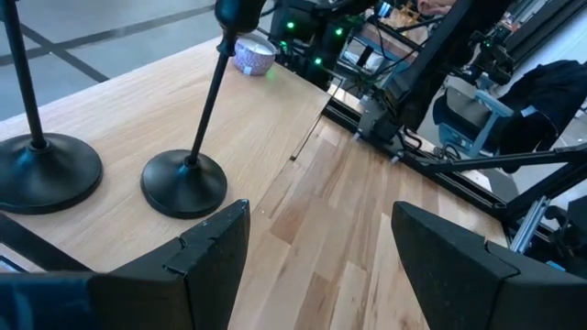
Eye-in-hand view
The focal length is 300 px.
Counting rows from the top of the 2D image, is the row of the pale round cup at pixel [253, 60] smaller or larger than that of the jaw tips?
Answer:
Smaller
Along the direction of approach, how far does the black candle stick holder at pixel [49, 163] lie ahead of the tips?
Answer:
8.6 centimetres
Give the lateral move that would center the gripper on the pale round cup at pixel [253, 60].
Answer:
Left: 6.8 centimetres
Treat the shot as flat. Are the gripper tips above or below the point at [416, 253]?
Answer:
Above
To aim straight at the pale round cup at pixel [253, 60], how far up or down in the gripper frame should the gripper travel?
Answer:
Up: 5.6 centimetres
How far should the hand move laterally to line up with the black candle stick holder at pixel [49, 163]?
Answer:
Left: 17.2 centimetres
